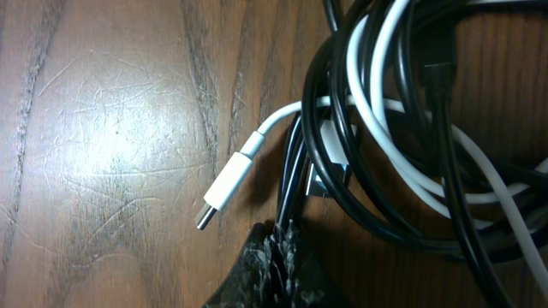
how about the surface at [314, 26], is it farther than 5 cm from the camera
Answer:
Yes.
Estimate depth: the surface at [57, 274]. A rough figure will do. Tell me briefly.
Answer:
From where the picture was taken, the surface at [57, 274] is about 0.10 m away.
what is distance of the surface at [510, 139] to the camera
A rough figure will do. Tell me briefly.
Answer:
The surface at [510, 139] sits 0.09 m from the camera.
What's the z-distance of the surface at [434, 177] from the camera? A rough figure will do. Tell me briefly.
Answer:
Seen from the camera, the surface at [434, 177] lies at a depth of 0.08 m.
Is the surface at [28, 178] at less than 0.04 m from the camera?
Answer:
No.
